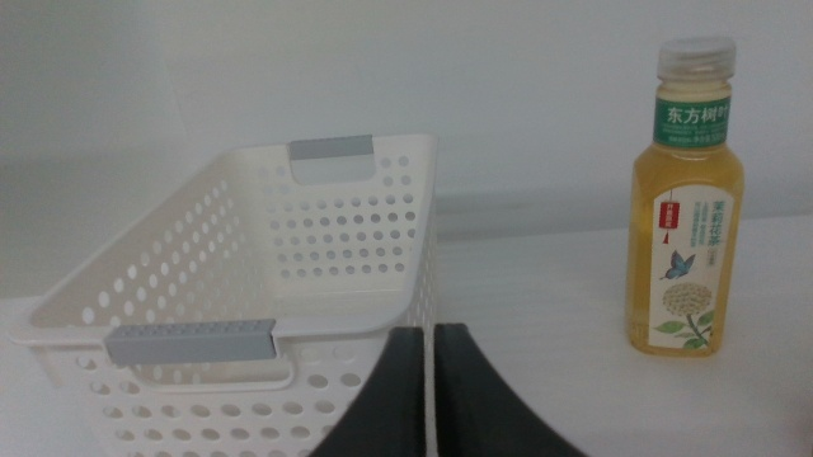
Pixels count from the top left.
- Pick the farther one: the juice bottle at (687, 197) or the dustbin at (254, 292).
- The dustbin
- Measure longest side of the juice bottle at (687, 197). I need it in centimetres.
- 20 centimetres
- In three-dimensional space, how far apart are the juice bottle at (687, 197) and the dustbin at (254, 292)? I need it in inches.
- 14 inches
